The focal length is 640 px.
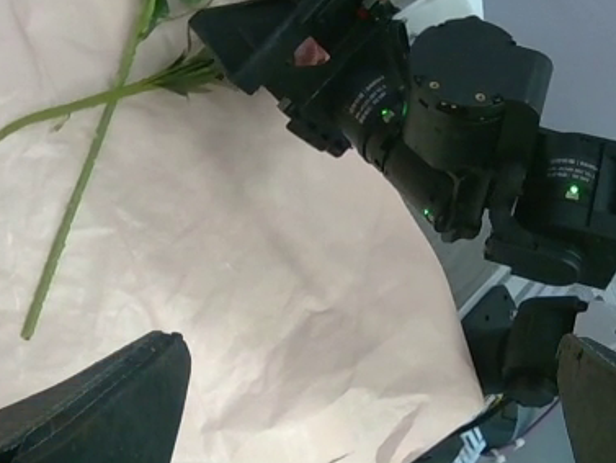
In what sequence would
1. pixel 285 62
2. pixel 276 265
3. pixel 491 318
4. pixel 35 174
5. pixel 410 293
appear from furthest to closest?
pixel 491 318 → pixel 410 293 → pixel 276 265 → pixel 35 174 → pixel 285 62

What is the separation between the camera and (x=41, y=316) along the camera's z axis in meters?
0.421

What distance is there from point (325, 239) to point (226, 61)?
0.204m

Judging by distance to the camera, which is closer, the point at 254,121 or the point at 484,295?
the point at 254,121

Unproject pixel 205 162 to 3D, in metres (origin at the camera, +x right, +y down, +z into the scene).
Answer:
(-0.078, -0.052, 0.508)

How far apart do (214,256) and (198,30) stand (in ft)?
0.538

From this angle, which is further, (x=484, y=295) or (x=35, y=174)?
(x=484, y=295)

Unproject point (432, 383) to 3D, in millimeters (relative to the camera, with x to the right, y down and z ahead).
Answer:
(106, 130, 536)

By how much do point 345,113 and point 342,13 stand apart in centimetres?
5.6

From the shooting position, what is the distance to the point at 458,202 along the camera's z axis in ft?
1.117

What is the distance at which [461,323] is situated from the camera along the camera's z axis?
63.1cm

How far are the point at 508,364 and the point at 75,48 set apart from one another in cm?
41.0

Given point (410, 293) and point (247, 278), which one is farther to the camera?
point (410, 293)

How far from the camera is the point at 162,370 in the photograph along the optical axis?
5.27 inches

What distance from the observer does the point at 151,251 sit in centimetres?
47.0

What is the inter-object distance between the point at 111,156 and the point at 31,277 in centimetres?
10.0

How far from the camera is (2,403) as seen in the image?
1.305 feet

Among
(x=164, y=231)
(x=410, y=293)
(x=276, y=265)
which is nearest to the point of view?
(x=164, y=231)

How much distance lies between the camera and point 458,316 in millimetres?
594

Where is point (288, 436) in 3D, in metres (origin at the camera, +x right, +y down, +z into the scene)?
(-0.015, 0.155, 0.484)

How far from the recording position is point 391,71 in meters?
0.373

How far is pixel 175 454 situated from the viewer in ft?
1.471

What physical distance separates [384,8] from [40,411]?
32.7 centimetres
